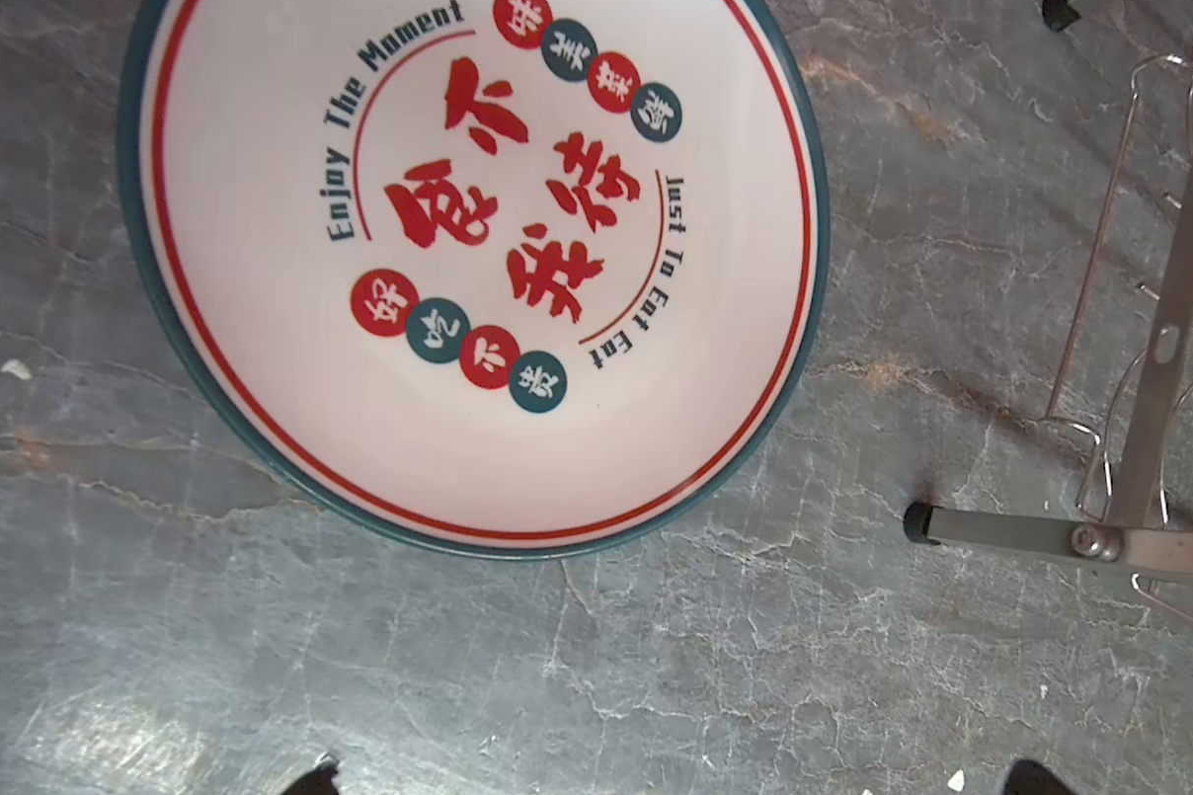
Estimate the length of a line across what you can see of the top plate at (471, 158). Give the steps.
Actual size ≈ 19.5 cm
Opposite edges: (121, 195), (825, 195)
Size in the image = 825 - 121 = 704 px
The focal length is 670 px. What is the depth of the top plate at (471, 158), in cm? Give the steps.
Depth = focal length × actual size / size in the image = 670 × 19.5 / 704 = 18.6 cm
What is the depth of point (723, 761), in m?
0.245
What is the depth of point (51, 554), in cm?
17.1
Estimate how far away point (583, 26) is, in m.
0.210
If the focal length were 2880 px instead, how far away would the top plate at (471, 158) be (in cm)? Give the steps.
Depth = focal length × actual size / size in the image = 2880 × 19.5 / 704 = 79.8 cm
